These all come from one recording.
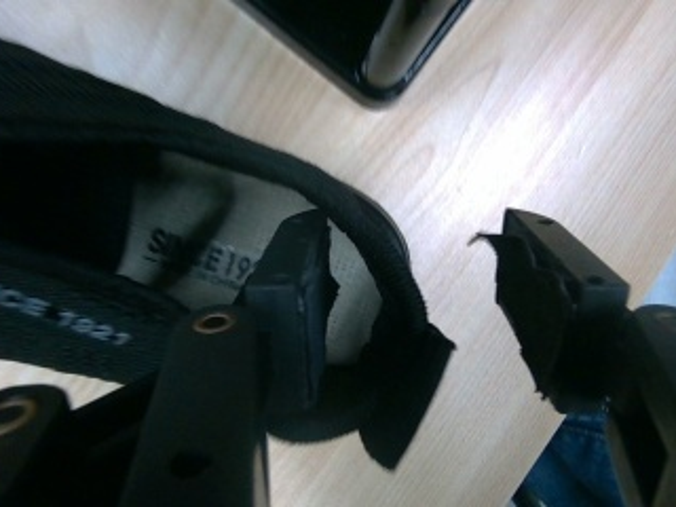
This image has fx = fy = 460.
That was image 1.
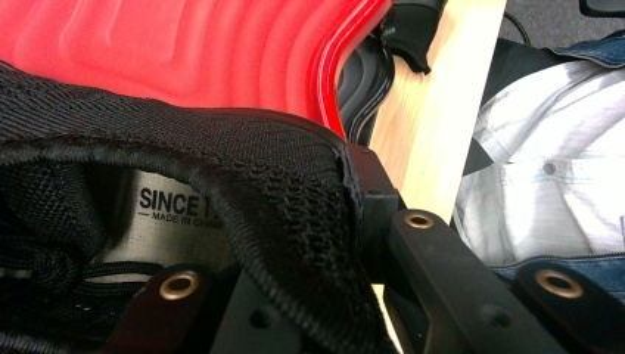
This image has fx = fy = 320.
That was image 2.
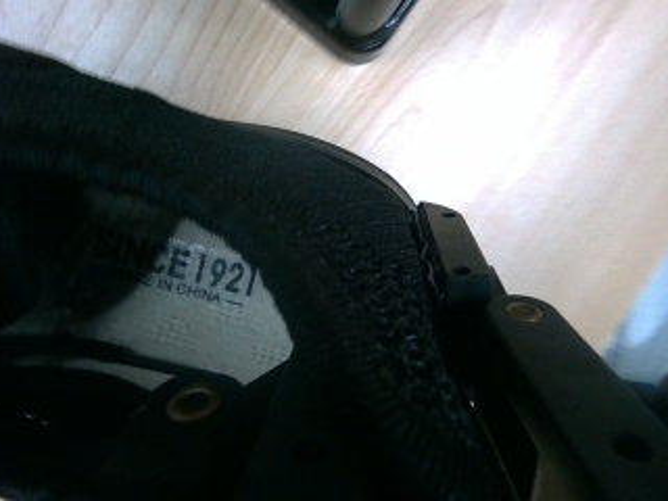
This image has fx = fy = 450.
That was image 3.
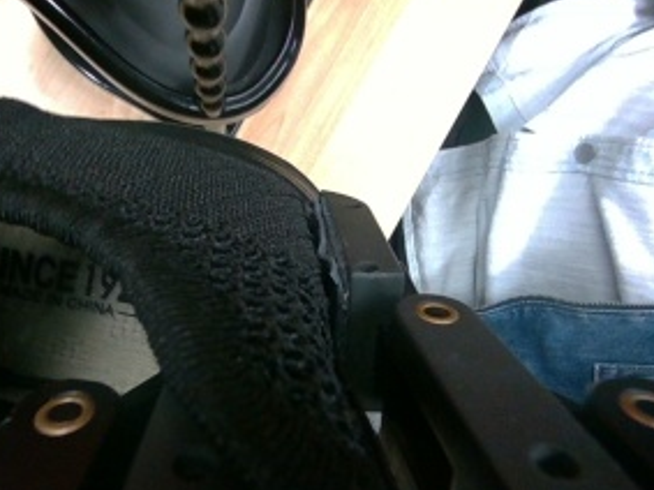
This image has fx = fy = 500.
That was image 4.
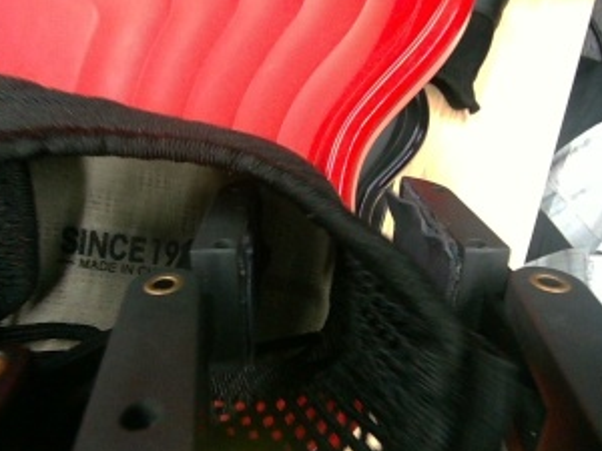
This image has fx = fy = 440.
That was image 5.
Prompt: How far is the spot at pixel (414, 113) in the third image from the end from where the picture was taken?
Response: Maybe 16.4 cm.

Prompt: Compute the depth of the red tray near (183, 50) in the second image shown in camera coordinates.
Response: Looks like 21.4 cm.

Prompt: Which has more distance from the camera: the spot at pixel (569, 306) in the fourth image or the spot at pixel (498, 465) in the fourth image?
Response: Looks like the spot at pixel (569, 306) in the fourth image.

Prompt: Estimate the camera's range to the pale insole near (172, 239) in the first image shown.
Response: That's 18.3 cm.

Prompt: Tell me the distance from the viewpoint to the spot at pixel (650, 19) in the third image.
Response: 17.2 cm.

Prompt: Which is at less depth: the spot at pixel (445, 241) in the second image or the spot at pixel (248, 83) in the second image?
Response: That's the spot at pixel (445, 241) in the second image.

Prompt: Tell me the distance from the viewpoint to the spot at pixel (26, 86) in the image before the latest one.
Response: Depth: 36.1 cm.

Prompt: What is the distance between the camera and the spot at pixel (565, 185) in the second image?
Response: Maybe 43.1 cm.

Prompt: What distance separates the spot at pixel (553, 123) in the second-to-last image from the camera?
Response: Roughly 44.2 cm from the viewpoint.

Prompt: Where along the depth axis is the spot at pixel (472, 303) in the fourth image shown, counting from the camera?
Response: Around 49.5 cm.

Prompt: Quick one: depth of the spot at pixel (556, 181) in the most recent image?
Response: The depth is 49.7 cm.

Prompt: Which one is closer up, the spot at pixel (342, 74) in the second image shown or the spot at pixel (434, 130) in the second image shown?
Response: The spot at pixel (342, 74) in the second image shown is the nearer one.

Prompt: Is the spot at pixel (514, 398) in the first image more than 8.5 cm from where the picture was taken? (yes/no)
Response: Yes

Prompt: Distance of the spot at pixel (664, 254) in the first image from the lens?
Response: It's about 20.6 cm away.

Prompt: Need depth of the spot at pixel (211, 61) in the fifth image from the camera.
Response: Somewhere near 16.5 cm.

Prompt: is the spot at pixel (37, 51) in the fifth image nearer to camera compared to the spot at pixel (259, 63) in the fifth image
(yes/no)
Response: Yes

